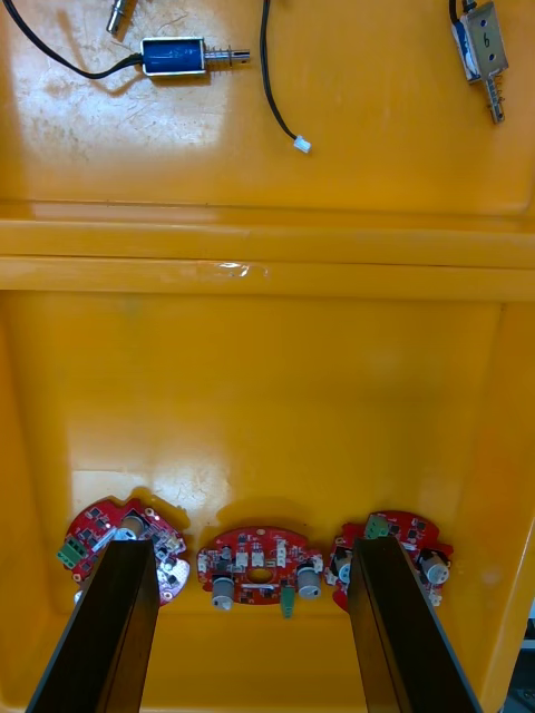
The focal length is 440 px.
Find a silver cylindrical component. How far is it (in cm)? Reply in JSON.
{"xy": [223, 591], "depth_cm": 30.7}
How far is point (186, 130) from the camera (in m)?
0.229
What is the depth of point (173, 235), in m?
0.186
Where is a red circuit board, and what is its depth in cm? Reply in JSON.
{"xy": [240, 555], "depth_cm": 29.9}
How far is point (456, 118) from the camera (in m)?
0.229
